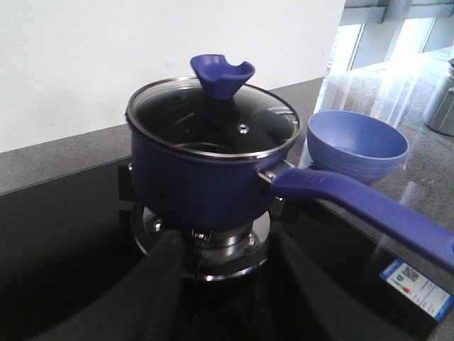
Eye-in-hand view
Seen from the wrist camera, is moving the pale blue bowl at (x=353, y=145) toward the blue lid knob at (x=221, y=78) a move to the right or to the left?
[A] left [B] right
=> [A]
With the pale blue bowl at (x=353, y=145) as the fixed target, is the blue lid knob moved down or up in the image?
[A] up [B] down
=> [B]
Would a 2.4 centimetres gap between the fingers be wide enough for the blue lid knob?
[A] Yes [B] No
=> [B]
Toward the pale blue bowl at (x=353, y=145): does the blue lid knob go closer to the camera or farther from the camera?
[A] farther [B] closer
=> [A]
